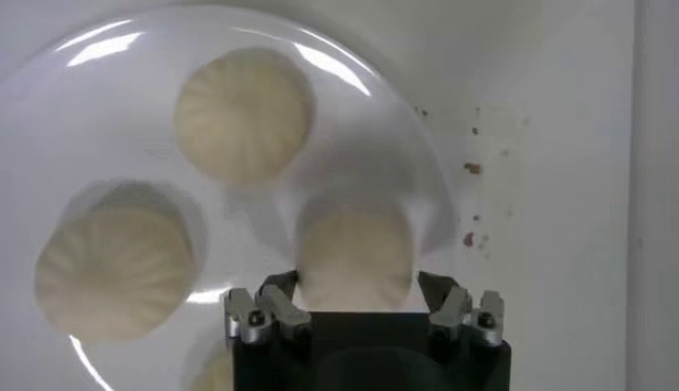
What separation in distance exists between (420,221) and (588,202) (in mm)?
154

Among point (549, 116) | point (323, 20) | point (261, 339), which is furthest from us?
point (549, 116)

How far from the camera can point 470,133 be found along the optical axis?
26.8 cm

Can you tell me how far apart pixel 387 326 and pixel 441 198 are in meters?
0.126

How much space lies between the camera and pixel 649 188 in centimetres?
28.8

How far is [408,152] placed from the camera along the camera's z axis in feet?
0.803

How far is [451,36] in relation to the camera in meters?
0.266

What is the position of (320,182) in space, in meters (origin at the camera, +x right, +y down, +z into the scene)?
(-0.016, -0.010, 0.241)

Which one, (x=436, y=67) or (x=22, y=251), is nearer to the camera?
(x=22, y=251)

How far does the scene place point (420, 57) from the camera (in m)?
0.261

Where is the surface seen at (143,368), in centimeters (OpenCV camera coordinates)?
(-12.8, 11.0, 22.1)

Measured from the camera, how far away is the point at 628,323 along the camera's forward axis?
0.295 meters

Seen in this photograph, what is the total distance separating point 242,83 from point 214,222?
92mm

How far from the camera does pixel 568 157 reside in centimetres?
28.4

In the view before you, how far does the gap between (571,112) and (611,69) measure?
0.180ft

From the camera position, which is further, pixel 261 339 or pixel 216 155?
pixel 216 155

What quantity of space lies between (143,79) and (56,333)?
0.164 metres

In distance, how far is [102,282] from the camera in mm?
209

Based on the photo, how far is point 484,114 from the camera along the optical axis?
270 millimetres

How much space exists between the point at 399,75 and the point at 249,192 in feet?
0.454

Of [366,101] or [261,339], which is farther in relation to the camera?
[366,101]

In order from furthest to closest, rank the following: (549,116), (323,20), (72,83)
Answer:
1. (549,116)
2. (323,20)
3. (72,83)

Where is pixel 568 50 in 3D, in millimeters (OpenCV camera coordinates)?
(186, -121, 285)
